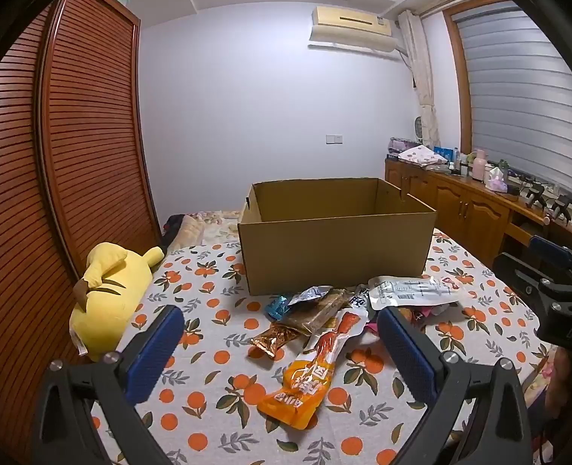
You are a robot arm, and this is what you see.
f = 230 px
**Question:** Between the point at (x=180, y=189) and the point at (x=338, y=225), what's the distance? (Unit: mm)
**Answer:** Straight line: 2166 millimetres.

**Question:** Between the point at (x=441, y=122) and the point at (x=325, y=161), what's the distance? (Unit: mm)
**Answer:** Straight line: 1275 millimetres.

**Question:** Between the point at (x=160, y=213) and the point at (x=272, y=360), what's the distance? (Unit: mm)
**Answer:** Straight line: 2359 millimetres.

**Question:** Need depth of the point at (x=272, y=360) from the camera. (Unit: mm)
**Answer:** It's roughly 239 millimetres from the lens.

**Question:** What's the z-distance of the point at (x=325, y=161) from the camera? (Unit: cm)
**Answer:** 219 centimetres, roughly.

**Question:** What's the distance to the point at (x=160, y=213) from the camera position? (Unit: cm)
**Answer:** I'd estimate 217 centimetres.

